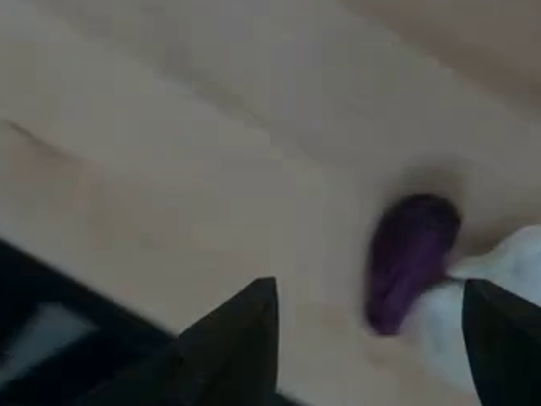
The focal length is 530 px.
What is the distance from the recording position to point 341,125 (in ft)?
0.522

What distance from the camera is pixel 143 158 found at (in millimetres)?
189

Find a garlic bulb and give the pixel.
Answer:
(517,278)

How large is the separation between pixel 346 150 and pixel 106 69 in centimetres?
8.2

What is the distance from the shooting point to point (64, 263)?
22.7cm

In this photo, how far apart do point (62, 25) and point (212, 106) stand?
0.176ft

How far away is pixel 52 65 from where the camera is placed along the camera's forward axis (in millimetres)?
183

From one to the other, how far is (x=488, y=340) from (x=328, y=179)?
0.088 meters

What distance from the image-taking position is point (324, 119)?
0.160 m

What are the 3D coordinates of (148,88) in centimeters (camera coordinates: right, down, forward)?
(-3.9, -3.7, 17.5)

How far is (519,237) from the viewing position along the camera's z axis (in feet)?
0.494

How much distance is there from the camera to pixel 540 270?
0.142 metres

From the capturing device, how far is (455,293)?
158 millimetres

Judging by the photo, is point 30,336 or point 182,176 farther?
point 30,336

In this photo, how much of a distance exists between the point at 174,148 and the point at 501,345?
128 millimetres

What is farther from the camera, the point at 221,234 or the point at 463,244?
the point at 221,234

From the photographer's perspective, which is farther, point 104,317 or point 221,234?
point 104,317

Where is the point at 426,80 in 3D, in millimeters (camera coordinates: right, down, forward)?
(44, -34, 145)
